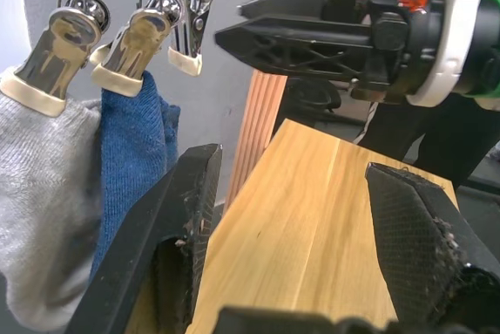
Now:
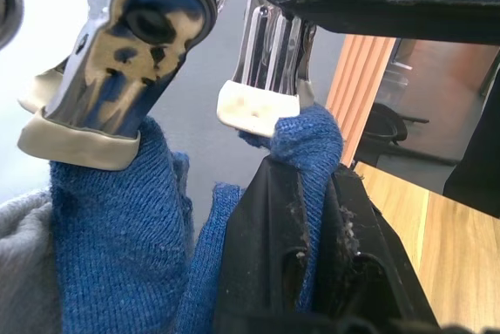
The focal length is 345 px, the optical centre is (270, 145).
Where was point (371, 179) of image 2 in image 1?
[294, 132]
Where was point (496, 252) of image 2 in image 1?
hidden
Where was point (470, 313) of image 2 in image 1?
[360, 217]
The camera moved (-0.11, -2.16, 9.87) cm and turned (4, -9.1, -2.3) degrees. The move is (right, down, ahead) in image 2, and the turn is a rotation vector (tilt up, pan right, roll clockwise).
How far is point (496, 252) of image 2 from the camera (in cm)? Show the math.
Match in image 1: hidden, so can't triangulate
Depth by eye ≈ 35.1 cm
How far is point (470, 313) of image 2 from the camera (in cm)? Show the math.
Match in image 1: (360, 217)
Lens distortion: too large to triangulate
Depth by eye ≈ 28.7 cm
